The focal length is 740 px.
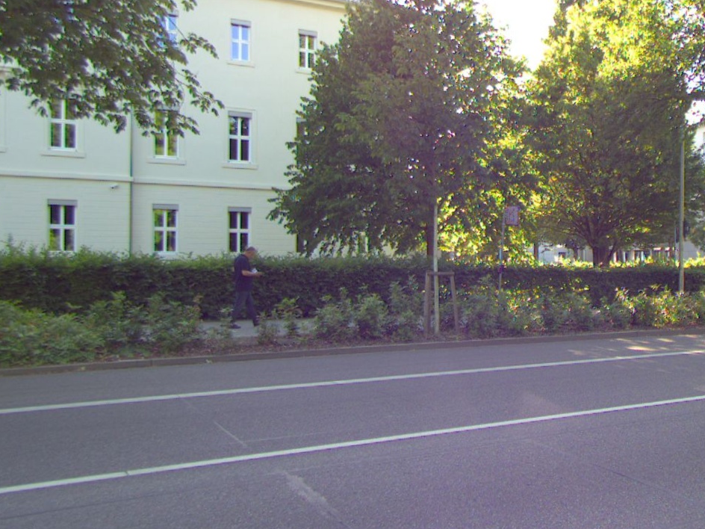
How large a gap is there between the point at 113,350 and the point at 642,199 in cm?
1959

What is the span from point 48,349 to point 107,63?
4852mm

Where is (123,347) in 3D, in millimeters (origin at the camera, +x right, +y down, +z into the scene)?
(-3522, 1255, 12432)

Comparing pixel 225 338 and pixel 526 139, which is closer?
pixel 225 338

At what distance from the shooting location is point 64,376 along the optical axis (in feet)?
34.0

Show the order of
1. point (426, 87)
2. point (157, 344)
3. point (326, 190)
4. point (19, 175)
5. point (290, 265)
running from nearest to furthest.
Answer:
point (157, 344) → point (426, 87) → point (290, 265) → point (326, 190) → point (19, 175)

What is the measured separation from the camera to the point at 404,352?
40.0 ft

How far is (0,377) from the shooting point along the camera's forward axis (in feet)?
34.1

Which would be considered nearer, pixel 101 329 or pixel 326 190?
pixel 101 329

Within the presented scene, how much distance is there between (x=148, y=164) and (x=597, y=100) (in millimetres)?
19902

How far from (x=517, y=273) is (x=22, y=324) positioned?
1359cm

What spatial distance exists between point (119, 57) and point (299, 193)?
1073cm

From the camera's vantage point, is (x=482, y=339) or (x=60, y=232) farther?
(x=60, y=232)

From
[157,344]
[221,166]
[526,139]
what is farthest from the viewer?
[221,166]

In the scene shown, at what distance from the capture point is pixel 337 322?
13.7 metres

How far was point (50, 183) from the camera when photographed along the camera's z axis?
31.0 metres

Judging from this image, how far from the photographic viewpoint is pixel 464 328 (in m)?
14.8

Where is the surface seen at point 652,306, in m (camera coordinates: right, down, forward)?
(7.73, 1.06, 18.09)

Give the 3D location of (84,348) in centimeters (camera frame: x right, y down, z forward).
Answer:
(-395, 121, 1197)

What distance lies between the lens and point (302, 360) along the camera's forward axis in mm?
11562

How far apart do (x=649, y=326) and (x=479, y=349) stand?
5687 millimetres

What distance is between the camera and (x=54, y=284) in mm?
17305

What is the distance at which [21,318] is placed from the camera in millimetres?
13042
